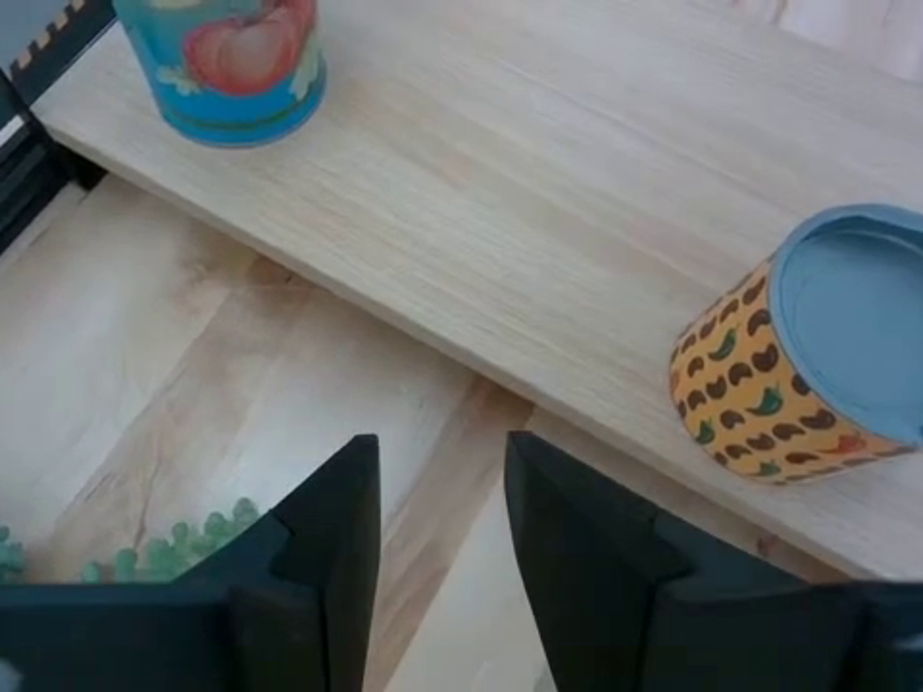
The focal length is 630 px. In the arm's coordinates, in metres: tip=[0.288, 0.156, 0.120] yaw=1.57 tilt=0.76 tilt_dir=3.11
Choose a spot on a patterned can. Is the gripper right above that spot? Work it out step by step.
Patterned can: at (833, 362)
Spot straight below the gripper: (404, 544)
Offset right in the image ≈ 0.102 m
Offset up in the image ≈ 0.033 m
Image right, in the arm's axes = (cos(yaw), sin(yaw)) = (cos(1.57), sin(1.57)) = (0.001, 1.000)
Image up, in the arm's axes = (-sin(yaw), cos(yaw)) = (-1.000, 0.001)
Move = offset right · image right + offset up · image up = 0.102 · (0.001, 1.000) + 0.033 · (-1.000, 0.001) = (-0.033, 0.102) m
New position = tip + move = (0.288, 0.156) + (-0.033, 0.102) = (0.255, 0.258) m
Length of the move = √((-0.033)² + 0.102²) = 0.107 m
Lined up (within 0.02 m)? 0.107 ≥ 0.02, so no
